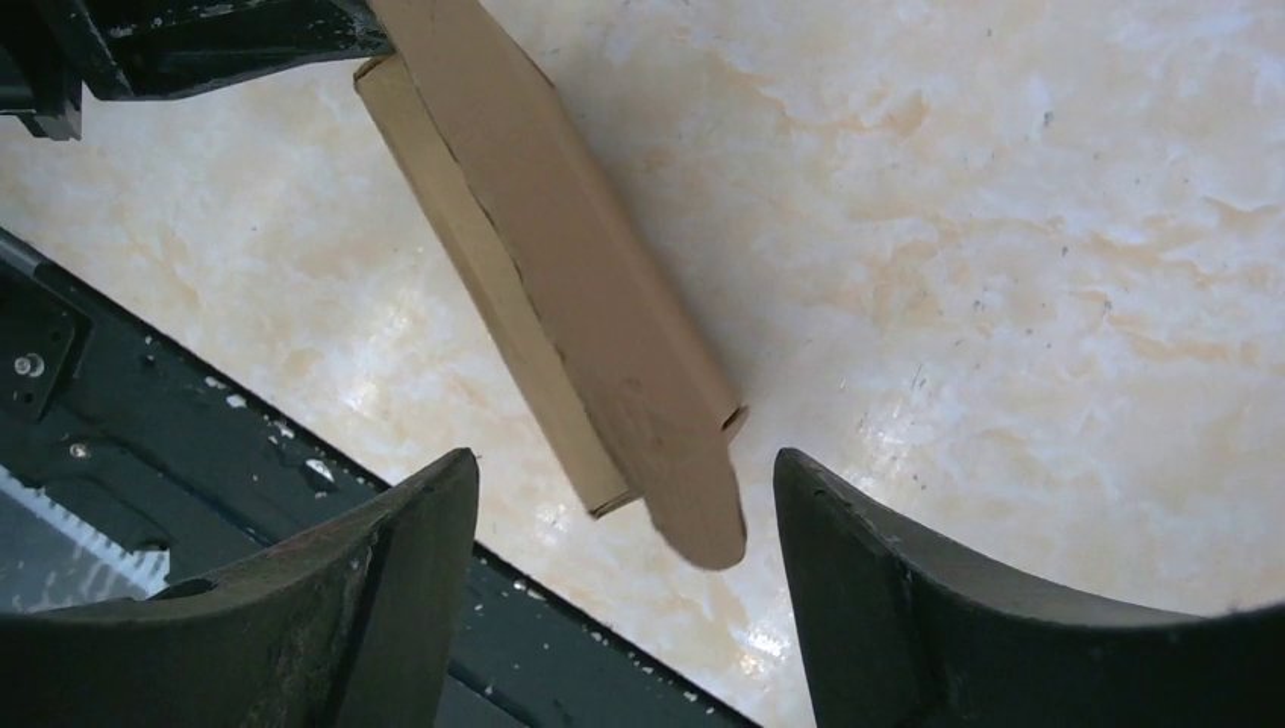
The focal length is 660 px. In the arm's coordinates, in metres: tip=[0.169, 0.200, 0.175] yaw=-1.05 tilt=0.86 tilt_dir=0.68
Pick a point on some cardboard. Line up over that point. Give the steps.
Cardboard: pixel (603, 349)
Spot straight below the gripper: (654, 436)
Offset right in the picture ~ -0.016 m
Offset up in the picture ~ 0.025 m
Picture right, in the arm's axes = (cos(yaw), sin(yaw)) = (cos(-1.05), sin(-1.05)) = (0.498, -0.867)
Picture up, in the arm's axes = (-sin(yaw), cos(yaw)) = (0.867, 0.498)
Move = offset right * picture right + offset up * picture up = -0.016 * (0.498, -0.867) + 0.025 * (0.867, 0.498) = (0.014, 0.026) m
Goal = tip + move = (0.169, 0.200) + (0.014, 0.026) = (0.183, 0.226) m
Length of the move = sqrt(0.014**2 + 0.026**2) = 0.030 m
Lined up before the move (within 0.02 m)? 0.030 >= 0.02, so no
